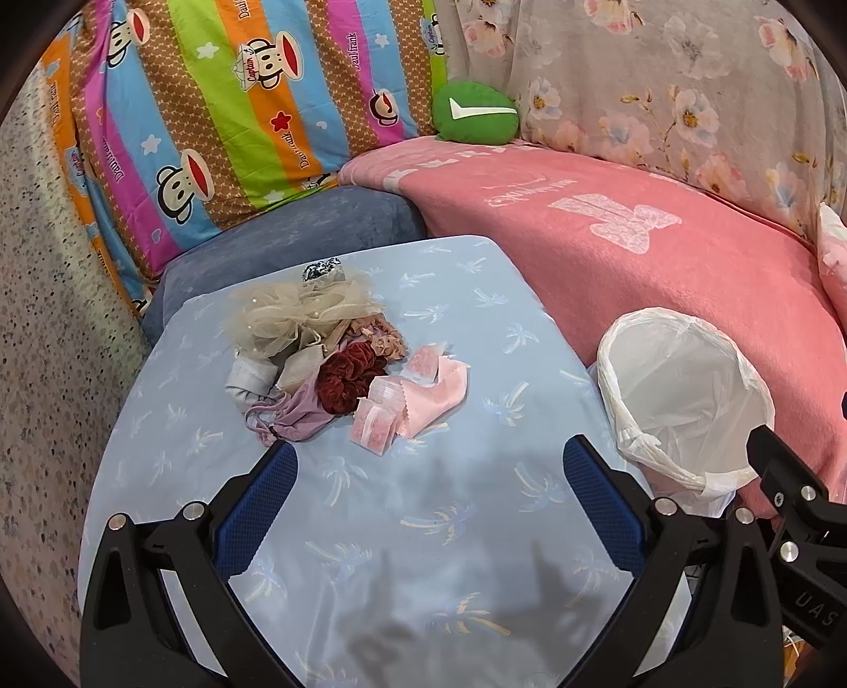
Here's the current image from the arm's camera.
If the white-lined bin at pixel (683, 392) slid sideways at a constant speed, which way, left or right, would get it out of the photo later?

Left

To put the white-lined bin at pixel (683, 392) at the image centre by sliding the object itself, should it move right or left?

Left

